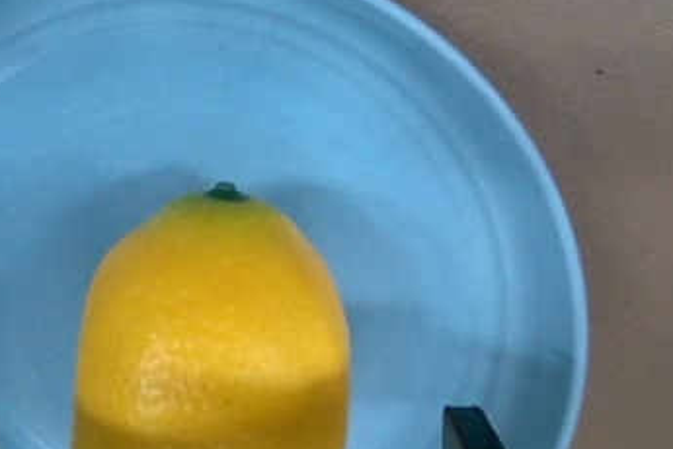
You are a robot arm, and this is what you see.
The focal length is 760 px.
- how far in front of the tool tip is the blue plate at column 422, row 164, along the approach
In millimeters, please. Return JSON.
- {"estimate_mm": 18}
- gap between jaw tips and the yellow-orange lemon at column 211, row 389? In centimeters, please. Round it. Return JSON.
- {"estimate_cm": 3}
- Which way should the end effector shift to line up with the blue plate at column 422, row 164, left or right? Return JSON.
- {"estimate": "right"}
